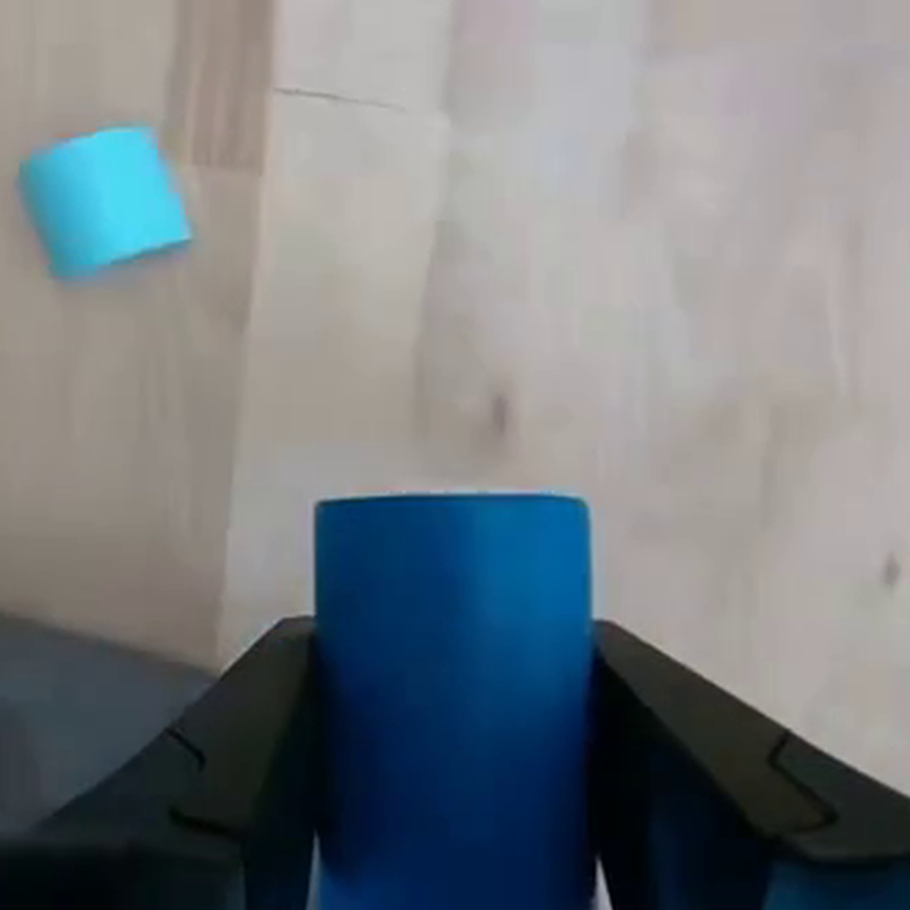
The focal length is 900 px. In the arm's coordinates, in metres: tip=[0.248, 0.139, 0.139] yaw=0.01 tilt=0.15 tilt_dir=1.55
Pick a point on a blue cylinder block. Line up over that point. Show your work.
Blue cylinder block: pixel (450, 723)
Spot straight below the gripper: (450, 653)
Offset right in the image ≈ -0.003 m
Offset up in the image ≈ 0.003 m
Image right, in the arm's axes = (cos(yaw), sin(yaw)) = (cos(0.01), sin(0.01)) = (1.000, 0.010)
Image up, in the arm's axes = (-sin(yaw), cos(yaw)) = (-0.010, 1.000)
Move = offset right × image right + offset up × image up = -0.003 × (1.000, 0.010) + 0.003 × (-0.010, 1.000) = (-0.003, 0.003) m
New position = tip + move = (0.248, 0.139) + (-0.003, 0.003) = (0.245, 0.142) m
Distance to move = √((-0.003)² + 0.003²) = 0.004 m
Lined up before the move (within 0.02 m)? 0.004 < 0.02, so yes
